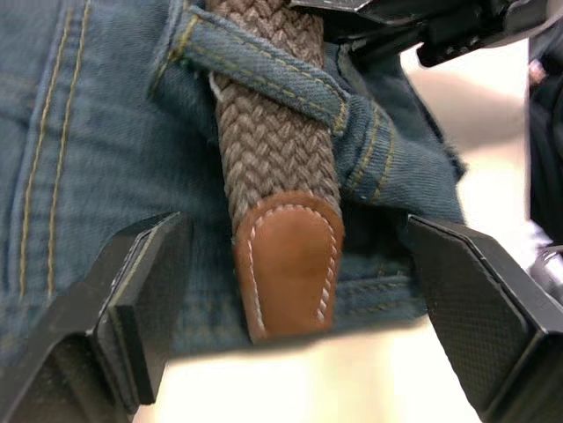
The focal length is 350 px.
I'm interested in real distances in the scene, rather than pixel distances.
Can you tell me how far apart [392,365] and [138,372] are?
0.269 ft

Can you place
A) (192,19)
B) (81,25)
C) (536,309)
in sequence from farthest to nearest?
(81,25) → (192,19) → (536,309)

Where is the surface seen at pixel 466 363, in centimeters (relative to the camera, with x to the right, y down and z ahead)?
(4.0, 3.3, 7.2)

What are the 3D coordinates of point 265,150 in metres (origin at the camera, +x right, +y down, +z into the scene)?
(-0.004, -0.015, 0.091)

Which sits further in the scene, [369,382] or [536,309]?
[369,382]

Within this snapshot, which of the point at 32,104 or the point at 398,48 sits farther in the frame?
the point at 398,48

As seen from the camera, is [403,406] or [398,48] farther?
[398,48]

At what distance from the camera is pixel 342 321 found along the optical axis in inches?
4.40

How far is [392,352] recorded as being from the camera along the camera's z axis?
113mm

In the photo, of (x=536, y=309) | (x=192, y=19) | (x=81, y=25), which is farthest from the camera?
(x=81, y=25)

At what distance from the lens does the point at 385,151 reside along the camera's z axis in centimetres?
10.7

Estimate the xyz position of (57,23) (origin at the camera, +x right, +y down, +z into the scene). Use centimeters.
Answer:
(-7.8, -6.5, 12.0)

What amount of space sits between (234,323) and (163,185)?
48 millimetres

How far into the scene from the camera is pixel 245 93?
3.54 inches

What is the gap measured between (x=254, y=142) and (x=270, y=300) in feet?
0.137

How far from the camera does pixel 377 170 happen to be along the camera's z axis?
0.106 meters

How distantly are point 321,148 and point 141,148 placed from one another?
5.7cm

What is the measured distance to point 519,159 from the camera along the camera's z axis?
0.607ft

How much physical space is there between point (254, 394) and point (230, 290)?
3.0cm

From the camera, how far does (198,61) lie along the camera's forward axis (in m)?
0.086

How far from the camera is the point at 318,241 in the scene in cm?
9.3

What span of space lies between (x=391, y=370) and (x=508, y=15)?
0.462 feet

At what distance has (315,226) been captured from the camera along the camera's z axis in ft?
0.303
